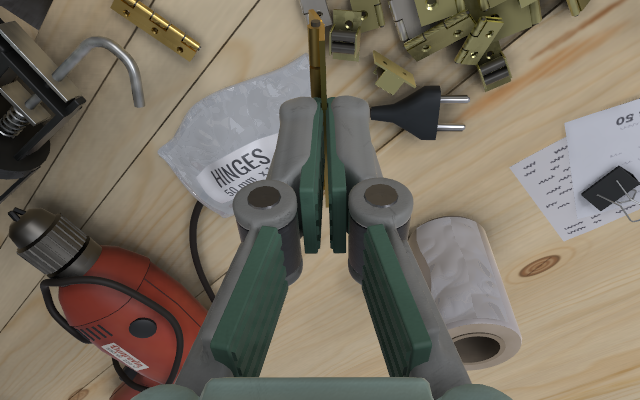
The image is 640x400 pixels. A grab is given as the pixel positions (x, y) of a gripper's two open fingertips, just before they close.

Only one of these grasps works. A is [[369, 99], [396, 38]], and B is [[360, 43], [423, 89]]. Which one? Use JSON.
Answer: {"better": "A", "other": "blocked"}

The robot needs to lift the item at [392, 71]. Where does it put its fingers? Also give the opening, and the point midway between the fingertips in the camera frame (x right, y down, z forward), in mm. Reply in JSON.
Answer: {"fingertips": [[371, 95], [406, 49]], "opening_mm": 36, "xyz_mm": [42, -78, 272]}

